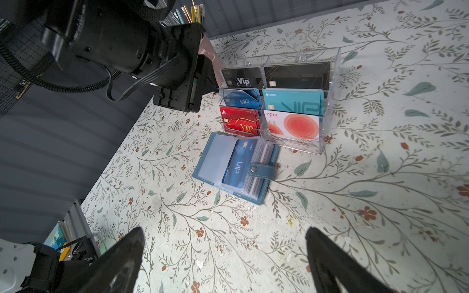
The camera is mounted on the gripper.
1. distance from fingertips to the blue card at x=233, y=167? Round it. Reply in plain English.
Distance from the fingertips to the blue card at x=233, y=167: 20 cm.
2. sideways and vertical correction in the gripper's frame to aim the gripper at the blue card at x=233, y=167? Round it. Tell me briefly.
It's 2 cm right and 8 cm down.
